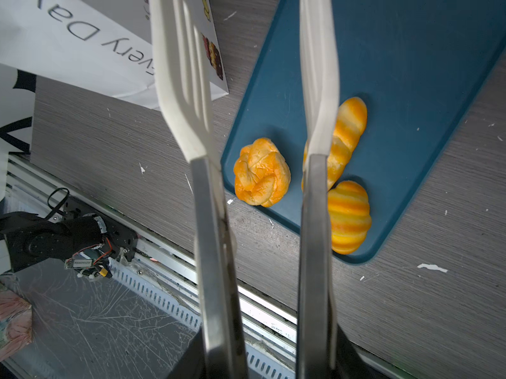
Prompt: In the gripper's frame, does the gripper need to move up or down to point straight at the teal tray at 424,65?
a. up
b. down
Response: a

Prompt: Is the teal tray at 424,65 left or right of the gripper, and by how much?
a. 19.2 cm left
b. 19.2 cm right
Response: b

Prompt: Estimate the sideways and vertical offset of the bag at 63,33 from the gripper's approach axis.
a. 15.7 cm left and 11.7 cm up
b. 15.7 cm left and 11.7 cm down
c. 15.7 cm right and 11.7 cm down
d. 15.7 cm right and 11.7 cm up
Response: a

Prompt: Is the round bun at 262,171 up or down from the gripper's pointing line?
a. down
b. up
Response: a

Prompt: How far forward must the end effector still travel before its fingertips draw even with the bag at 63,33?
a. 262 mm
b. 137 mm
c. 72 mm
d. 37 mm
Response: b

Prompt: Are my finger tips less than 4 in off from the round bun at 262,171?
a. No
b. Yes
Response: a

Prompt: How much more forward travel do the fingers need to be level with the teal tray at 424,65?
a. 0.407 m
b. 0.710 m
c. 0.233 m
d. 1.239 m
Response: c

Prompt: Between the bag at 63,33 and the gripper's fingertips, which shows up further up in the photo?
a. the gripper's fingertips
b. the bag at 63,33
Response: b

